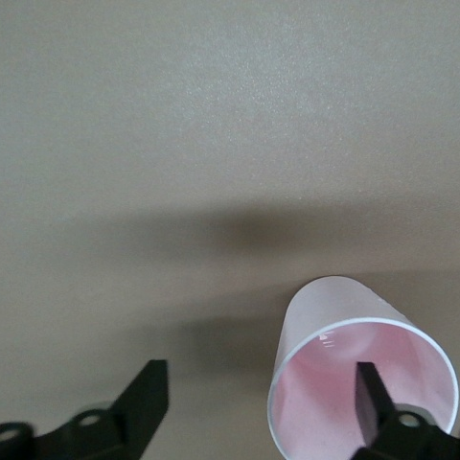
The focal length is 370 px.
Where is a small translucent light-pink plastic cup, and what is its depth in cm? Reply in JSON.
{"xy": [338, 325], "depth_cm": 14.1}
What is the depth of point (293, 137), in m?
0.202
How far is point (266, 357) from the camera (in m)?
0.229
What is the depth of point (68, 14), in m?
0.185
